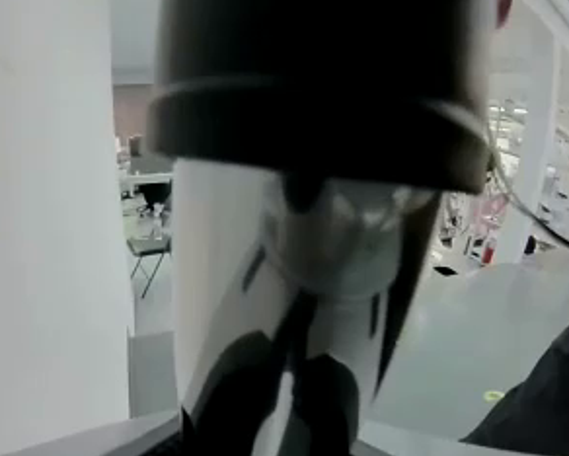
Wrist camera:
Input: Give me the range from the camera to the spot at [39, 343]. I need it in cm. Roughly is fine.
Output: 28 centimetres.
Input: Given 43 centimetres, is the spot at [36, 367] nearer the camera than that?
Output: Yep.
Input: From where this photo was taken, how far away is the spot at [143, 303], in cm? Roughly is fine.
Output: 204 centimetres.
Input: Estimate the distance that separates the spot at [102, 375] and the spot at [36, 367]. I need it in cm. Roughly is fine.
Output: 41 centimetres.
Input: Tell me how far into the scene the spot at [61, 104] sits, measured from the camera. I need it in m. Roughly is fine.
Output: 0.50 metres.
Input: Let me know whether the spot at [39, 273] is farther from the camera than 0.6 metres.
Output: Nope.
